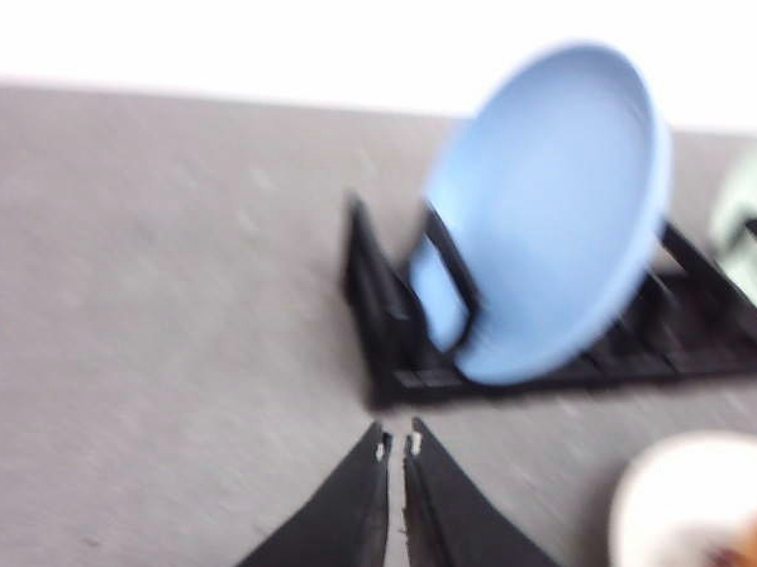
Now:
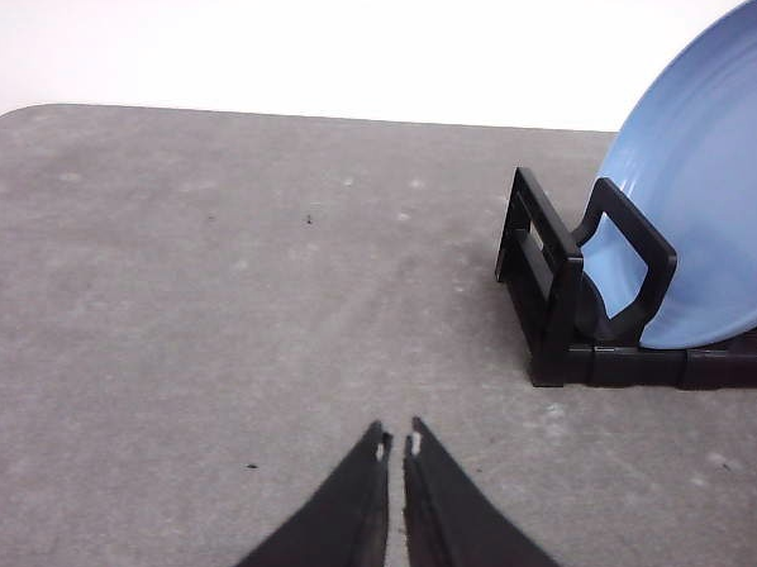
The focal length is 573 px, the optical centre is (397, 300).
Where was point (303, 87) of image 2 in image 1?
[131, 60]
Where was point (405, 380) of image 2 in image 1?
[252, 424]
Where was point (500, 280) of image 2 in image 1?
[344, 301]
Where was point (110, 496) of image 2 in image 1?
out of view
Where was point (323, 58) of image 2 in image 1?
[153, 30]
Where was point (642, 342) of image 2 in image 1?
[464, 372]
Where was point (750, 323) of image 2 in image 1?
[544, 369]
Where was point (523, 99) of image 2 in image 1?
[369, 82]
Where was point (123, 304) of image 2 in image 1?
out of view
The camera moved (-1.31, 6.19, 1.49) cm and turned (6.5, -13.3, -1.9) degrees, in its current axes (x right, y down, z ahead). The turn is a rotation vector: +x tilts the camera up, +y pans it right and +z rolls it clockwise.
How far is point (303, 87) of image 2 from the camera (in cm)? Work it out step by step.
In image 1: (131, 60)
Lens distortion: small
Without the rotation = (131, 60) rotated by (-6.5, 13.3, 1.9) degrees = (292, 142)
Shift in y = 142 - 87 = 55 px
Pixels from centre = 142 - 300 = -158 px
Depth = (focal length * move down - pixels from centre * move ahead) / shift = (573 * 6.19 - (-158) * 1.49) / 55 = (3546.87 - (-235.42)) / 55 = 3782.29 / 55 = 68.8 cm
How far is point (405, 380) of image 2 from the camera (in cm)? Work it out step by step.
In image 1: (252, 424)
Lens distortion: small
Without the rotation = (252, 424) rotated by (-6.5, 13.3, 1.9) degrees = (381, 486)
Shift in y = 486 - 380 = 106 px
Pixels from centre = 486 - 300 = 186 px
Depth = (focal length * move down - pixels from centre * move ahead) / shift = (573 * 6.19 - 186 * 1.49) / 106 = (3546.87 - 277.14) / 106 = 3269.73 / 106 = 30.8 cm
